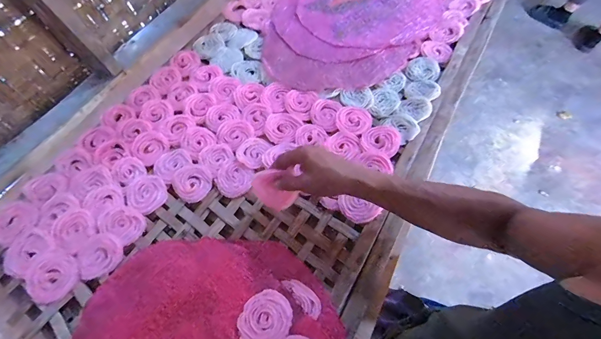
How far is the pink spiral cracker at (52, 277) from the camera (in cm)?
48.7
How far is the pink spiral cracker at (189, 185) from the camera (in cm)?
56.5
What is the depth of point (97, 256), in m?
0.494
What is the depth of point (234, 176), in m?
0.563
